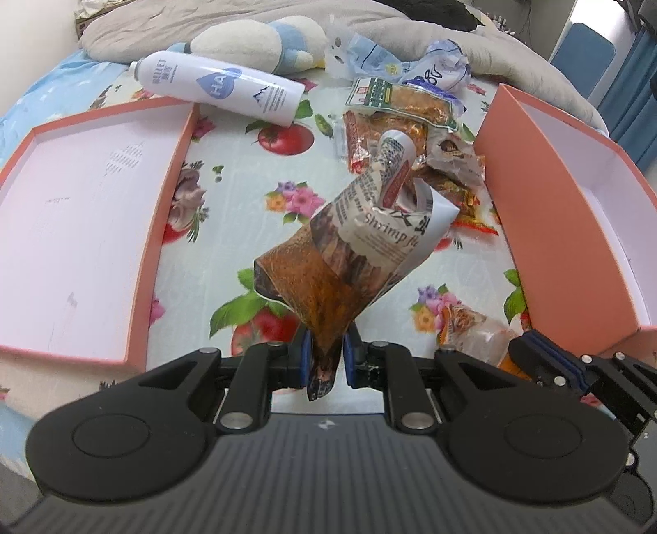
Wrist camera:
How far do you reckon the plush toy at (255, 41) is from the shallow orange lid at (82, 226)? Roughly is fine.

0.31 meters

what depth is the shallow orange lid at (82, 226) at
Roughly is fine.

0.24 meters

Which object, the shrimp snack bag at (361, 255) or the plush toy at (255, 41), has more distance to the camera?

the plush toy

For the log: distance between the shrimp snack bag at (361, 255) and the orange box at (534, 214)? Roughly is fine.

0.24 meters

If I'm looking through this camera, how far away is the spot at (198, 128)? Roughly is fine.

0.35 meters

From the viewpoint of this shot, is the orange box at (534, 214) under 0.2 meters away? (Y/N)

N

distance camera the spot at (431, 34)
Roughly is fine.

0.51 meters

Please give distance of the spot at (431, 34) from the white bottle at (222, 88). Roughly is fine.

0.50 meters

